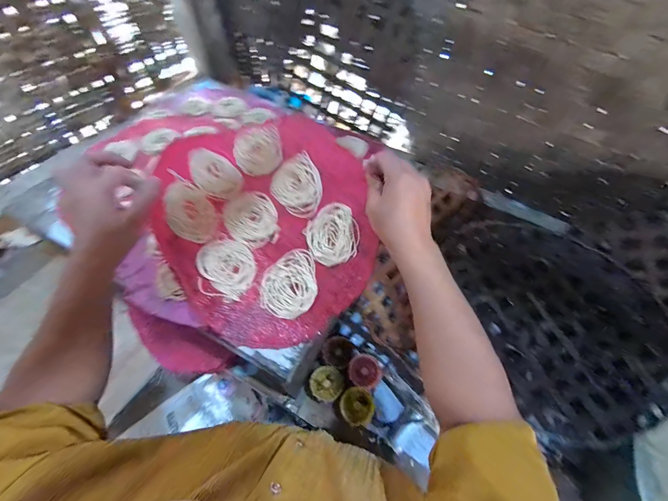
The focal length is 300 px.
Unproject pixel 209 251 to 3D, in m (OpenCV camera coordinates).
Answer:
(-0.164, 0.002, 0.391)

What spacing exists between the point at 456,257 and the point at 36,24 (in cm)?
100.5

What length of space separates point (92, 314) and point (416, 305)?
1.123 feet

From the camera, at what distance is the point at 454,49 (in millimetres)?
630

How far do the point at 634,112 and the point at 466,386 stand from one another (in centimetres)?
64.0

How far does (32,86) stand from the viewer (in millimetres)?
675

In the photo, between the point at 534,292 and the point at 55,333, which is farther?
the point at 534,292

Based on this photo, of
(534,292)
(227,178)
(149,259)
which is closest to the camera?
(227,178)

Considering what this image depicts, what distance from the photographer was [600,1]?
1.539 ft

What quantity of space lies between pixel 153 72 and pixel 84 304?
838 millimetres

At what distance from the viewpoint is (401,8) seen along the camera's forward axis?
629mm

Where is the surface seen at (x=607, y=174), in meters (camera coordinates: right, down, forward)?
(0.594, -0.165, 0.650)

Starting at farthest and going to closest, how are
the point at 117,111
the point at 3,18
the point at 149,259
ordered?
the point at 117,111
the point at 3,18
the point at 149,259

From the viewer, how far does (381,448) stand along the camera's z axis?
56.5cm

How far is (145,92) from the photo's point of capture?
0.866m

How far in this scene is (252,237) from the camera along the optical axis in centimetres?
42.6

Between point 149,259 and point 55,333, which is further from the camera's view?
point 149,259

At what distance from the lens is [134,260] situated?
1.570ft

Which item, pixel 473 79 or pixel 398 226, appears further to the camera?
pixel 473 79

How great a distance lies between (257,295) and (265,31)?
847mm

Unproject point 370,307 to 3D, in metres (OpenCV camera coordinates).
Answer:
(0.065, 0.103, 0.538)

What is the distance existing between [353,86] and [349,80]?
1.7 cm

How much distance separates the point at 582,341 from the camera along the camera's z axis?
1.556 feet
